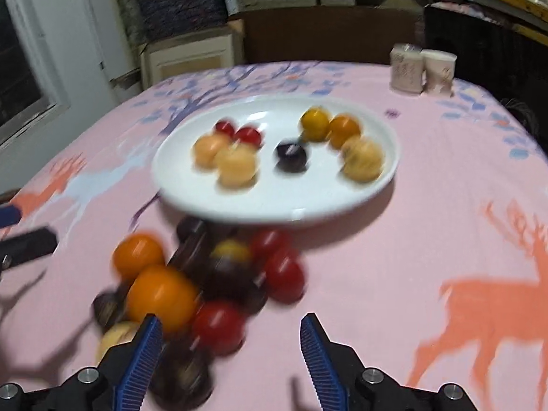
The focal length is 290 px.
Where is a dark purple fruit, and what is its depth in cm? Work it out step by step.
Location: (292, 154)
Edges: (277, 157), (307, 157)
Span in the image = 307 - 277 = 30 px
True span ~ 2.9 cm
Distance = focal length * true span / span in the image = 290 * 2.9 / 30 = 28.0 cm
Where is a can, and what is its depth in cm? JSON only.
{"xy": [407, 65], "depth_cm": 37.1}
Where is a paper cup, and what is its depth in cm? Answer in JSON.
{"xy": [439, 63], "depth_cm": 34.1}
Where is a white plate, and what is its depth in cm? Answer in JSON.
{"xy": [318, 193], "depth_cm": 25.1}
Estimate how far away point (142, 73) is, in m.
1.45
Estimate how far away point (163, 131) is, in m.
0.44
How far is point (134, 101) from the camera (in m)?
0.60
